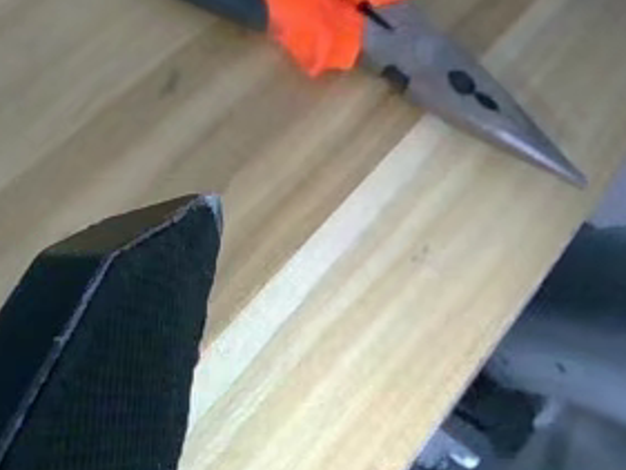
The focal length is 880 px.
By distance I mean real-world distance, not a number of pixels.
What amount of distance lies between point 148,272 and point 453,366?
0.506 feet

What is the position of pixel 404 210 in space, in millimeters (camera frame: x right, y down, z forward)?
(25, -7, 241)

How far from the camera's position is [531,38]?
0.887ft

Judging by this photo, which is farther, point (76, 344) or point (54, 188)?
point (54, 188)

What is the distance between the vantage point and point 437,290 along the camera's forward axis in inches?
9.25

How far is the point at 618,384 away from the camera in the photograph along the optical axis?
0.361 metres

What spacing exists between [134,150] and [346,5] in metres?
0.066

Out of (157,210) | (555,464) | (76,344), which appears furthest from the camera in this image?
(555,464)

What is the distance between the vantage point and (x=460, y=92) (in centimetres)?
24.0

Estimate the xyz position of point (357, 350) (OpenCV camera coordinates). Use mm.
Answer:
(12, 29, 225)

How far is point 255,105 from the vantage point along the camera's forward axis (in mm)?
238

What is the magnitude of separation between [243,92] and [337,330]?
0.068 m

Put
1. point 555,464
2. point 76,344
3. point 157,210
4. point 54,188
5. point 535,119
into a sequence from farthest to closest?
point 555,464 → point 535,119 → point 54,188 → point 157,210 → point 76,344

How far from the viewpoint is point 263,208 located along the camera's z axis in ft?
0.754

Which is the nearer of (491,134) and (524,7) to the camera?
(491,134)

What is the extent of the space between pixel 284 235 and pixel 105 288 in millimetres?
153

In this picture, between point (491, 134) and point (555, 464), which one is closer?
point (491, 134)

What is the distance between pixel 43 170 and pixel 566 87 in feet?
0.506

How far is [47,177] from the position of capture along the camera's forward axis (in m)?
0.217

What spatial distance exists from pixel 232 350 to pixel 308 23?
0.279 feet

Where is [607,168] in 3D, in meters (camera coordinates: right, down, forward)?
(0.090, -0.020, 0.258)

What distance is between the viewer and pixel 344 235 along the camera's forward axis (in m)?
0.234

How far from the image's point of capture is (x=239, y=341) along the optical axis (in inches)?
8.63
